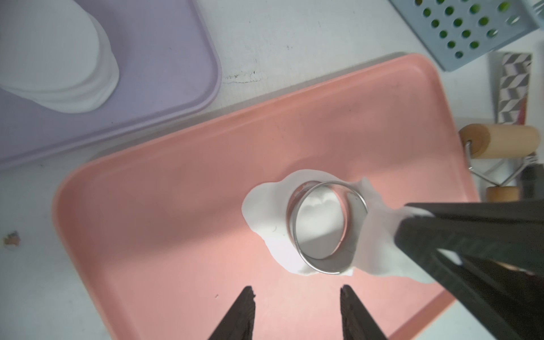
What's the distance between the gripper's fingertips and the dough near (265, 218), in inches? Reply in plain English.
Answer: Straight-line range from the fingertips to the dough near (265, 218): 3.5 inches.
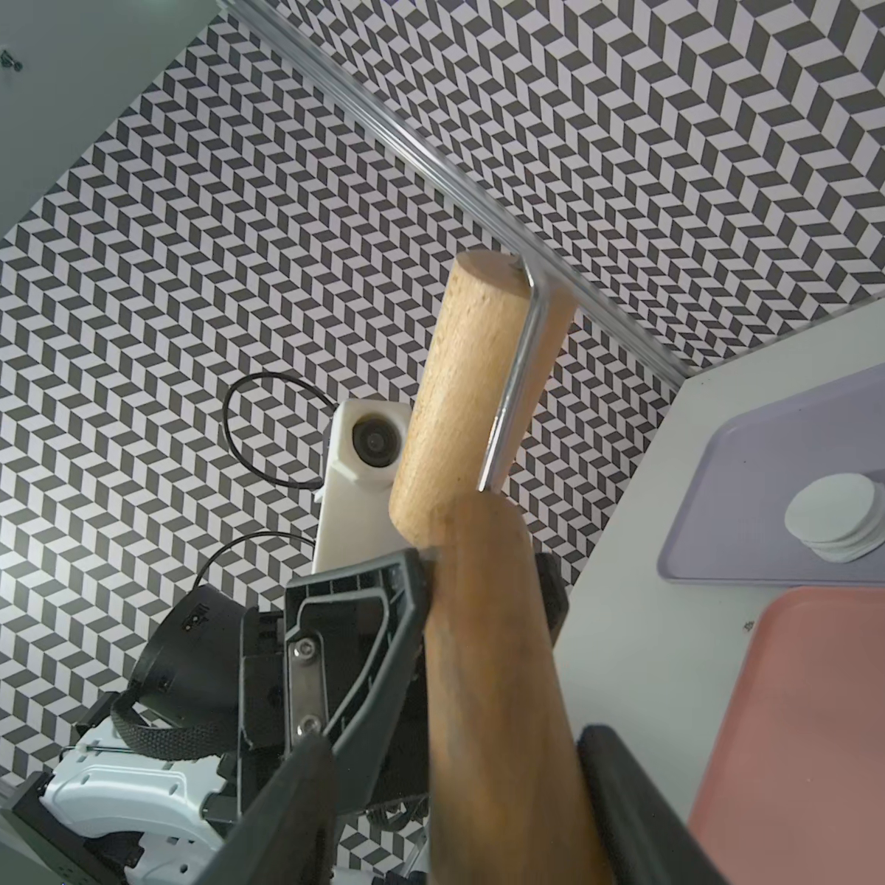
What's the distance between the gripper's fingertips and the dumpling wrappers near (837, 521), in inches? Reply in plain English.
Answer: Straight-line range from the fingertips to the dumpling wrappers near (837, 521): 16.8 inches.
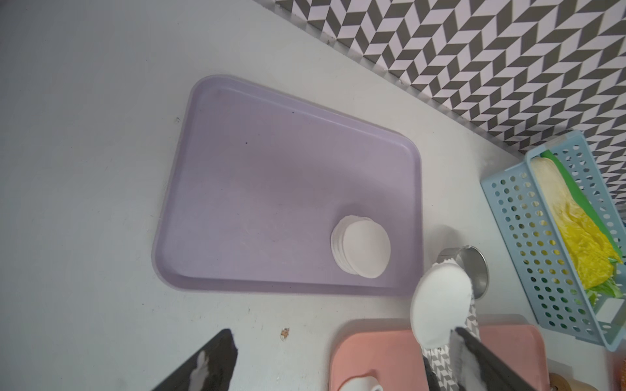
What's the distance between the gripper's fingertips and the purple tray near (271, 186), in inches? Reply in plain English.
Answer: Straight-line range from the fingertips to the purple tray near (271, 186): 8.3 inches.
